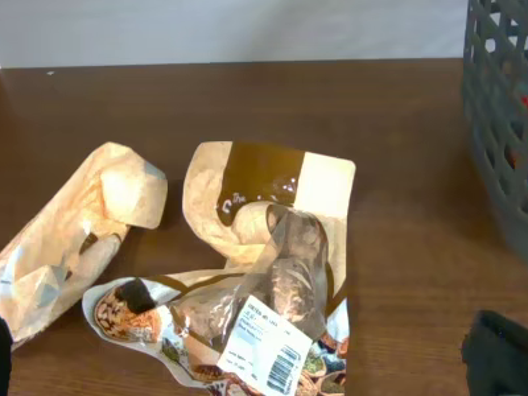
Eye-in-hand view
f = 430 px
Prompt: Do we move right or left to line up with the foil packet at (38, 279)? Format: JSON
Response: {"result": "left"}

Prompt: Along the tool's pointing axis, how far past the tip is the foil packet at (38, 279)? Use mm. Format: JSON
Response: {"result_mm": 126}

